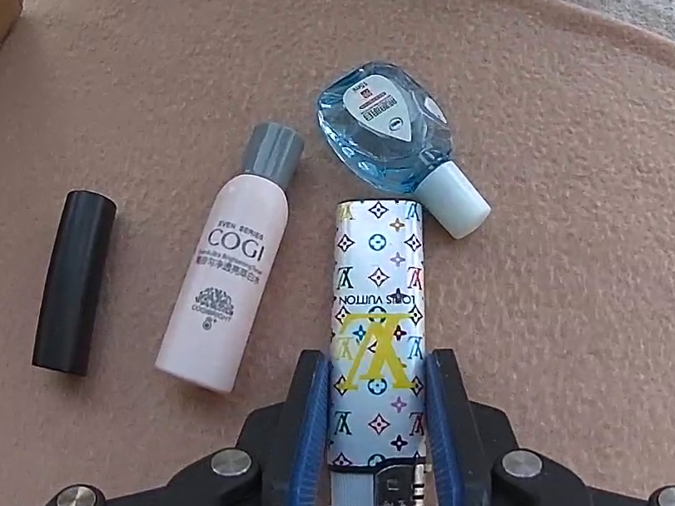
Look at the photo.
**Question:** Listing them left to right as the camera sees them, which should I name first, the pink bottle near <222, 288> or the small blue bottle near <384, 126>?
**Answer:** the pink bottle

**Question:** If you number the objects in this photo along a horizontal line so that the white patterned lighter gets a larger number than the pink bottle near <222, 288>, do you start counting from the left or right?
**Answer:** left

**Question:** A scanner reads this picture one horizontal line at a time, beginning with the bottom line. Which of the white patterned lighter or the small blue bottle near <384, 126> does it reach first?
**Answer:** the white patterned lighter

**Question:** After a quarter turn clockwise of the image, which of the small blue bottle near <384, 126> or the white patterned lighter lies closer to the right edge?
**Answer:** the small blue bottle

